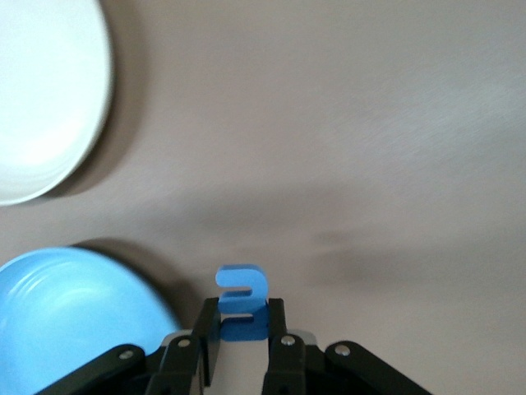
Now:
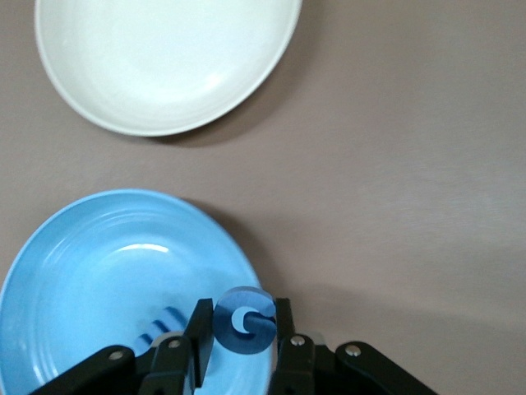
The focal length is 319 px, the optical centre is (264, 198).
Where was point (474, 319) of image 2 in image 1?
[341, 281]
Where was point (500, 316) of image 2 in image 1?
[361, 271]
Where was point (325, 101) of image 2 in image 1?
[155, 122]
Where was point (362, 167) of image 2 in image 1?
[205, 173]
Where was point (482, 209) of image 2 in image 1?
[319, 178]
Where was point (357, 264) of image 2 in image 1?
[228, 262]
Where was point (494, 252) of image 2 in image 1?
[341, 215]
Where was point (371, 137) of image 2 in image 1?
[204, 143]
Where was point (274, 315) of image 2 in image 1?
on the gripper
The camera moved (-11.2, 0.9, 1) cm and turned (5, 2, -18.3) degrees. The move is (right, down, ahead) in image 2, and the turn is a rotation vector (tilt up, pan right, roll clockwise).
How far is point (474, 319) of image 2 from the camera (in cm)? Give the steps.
Same point in image 1: (341, 281)
Lens distortion: small
Without the rotation = (341, 281) rotated by (-5, -2, 18.3) degrees = (297, 329)
Parallax in x = 297 - 474 = -177 px
Pixels from centre = 297 - 264 = 33 px
Depth = (focal length * move right - pixels from centre * move ahead) / parallax = (319 * (-11.2) - 33 * 1) / (-177) = (-3572.8 - 33) / (-177) = -3605.8 / (-177) = 20.4 cm
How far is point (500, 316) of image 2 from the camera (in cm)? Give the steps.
Same point in image 1: (361, 271)
Lens distortion: small
Without the rotation = (361, 271) rotated by (-5, -2, 18.3) degrees = (319, 326)
Parallax in x = 319 - 500 = -181 px
Pixels from centre = 319 - 264 = 55 px
Depth = (focal length * move right - pixels from centre * move ahead) / parallax = (319 * (-11.2) - 55 * 1) / (-181) = (-3572.8 - 55) / (-181) = -3627.8 / (-181) = 20.0 cm
